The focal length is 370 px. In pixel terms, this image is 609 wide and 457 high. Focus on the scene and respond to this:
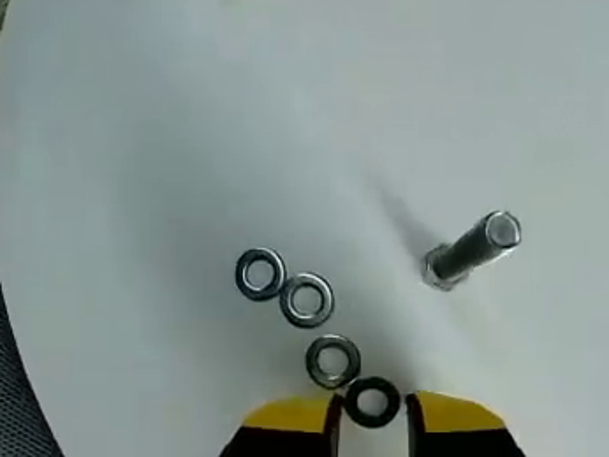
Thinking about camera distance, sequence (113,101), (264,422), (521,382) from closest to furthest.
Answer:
1. (264,422)
2. (521,382)
3. (113,101)

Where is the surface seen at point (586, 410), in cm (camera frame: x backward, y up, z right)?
(-10.1, -7.3, 10.8)

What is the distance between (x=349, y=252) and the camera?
13.2 centimetres

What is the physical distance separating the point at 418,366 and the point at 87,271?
0.475 feet

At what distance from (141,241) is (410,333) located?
113 mm

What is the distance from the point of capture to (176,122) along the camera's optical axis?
6.25 inches

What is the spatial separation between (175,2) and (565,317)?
0.258 m

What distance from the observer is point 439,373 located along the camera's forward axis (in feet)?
0.383

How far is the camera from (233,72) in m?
0.161

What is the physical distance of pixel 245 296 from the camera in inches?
5.27

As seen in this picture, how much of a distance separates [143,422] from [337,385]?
83 mm

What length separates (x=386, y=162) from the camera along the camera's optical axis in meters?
0.138

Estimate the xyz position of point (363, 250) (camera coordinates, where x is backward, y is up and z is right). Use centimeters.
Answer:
(-13.1, -0.8, 2.1)

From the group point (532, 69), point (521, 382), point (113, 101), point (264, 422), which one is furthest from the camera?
point (113, 101)

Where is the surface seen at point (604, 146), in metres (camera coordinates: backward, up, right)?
(-0.125, 0.039, 0.134)

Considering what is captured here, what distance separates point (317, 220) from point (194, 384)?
0.079 metres

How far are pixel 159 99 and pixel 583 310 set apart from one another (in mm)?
209

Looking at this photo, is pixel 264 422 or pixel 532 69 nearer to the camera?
pixel 264 422

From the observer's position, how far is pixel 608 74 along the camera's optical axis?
0.133 meters

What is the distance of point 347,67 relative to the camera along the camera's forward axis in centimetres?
15.2

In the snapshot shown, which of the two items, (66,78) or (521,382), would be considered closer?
(521,382)

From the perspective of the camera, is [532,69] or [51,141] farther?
[51,141]

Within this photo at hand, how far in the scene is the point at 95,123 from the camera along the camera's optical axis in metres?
0.169
